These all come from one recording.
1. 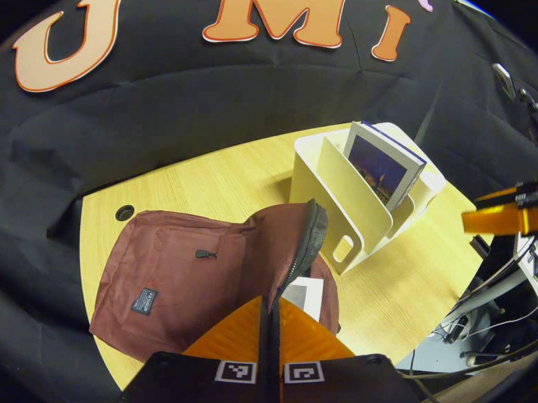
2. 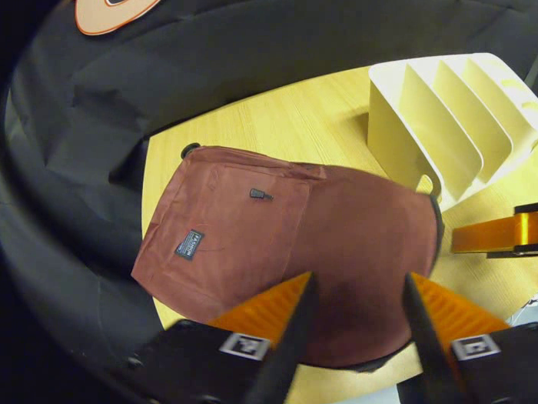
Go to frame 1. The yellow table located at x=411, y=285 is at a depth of 39 centimetres.
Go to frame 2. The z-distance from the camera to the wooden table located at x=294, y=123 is 54 centimetres.
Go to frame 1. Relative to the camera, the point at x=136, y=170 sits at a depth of 54 centimetres.
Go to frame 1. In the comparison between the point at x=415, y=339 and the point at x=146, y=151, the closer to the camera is the point at x=415, y=339.
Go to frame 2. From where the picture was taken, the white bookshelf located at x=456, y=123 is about 27 centimetres away.
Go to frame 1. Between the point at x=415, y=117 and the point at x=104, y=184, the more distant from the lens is the point at x=415, y=117.
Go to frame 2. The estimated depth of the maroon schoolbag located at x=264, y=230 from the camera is 34 centimetres.
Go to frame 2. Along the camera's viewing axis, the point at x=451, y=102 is 34 centimetres out.
